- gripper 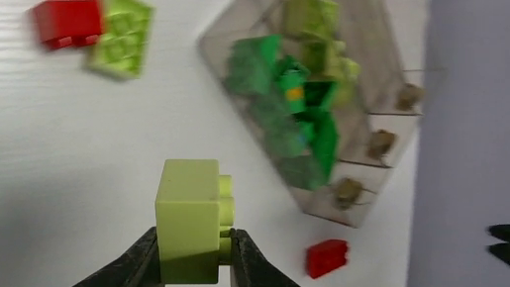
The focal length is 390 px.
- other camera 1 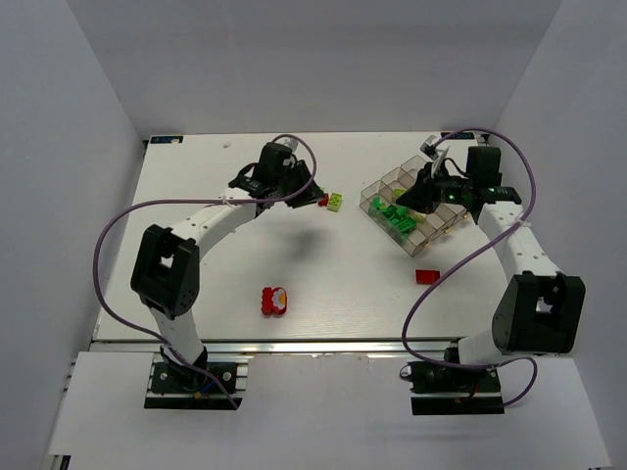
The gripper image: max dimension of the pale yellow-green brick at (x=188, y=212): 4.3 cm
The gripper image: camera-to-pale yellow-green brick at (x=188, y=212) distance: 12.1 cm
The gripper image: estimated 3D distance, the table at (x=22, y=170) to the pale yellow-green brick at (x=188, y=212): 16.5 cm
